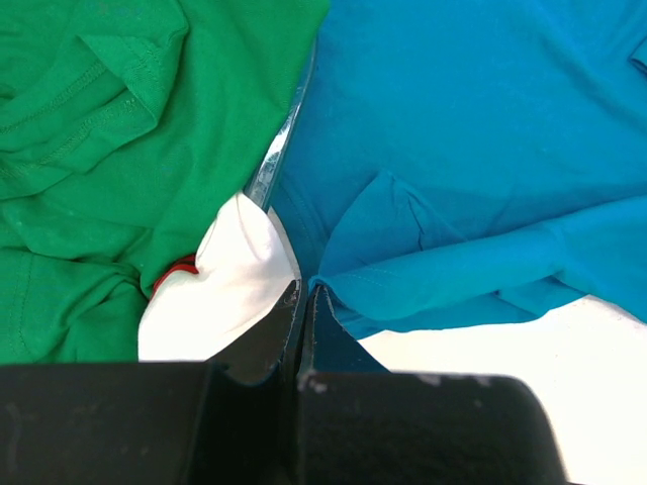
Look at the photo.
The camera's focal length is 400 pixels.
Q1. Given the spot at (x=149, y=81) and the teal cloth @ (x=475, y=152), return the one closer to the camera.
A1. spot at (x=149, y=81)

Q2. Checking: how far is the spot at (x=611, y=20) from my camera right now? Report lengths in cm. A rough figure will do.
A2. 29

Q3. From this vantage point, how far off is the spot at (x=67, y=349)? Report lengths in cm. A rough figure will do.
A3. 23

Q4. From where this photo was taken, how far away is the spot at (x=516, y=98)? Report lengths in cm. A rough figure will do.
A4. 29

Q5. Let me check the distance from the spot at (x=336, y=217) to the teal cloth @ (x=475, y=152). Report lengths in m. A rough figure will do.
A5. 0.12

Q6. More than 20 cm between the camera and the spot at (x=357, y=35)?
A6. Yes

